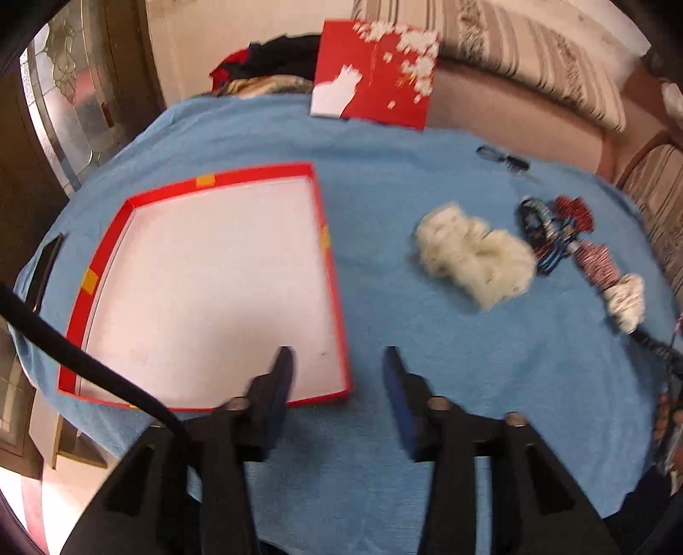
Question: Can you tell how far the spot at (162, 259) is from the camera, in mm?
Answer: 226 millimeters

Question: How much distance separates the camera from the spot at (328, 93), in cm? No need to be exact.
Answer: 43 centimeters

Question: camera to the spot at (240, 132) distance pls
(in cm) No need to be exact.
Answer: 41 centimeters

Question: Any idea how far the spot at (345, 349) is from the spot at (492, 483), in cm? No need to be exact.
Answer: 14 centimeters

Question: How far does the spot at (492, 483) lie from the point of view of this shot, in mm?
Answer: 55 millimeters

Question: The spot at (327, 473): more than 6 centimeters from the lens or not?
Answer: yes

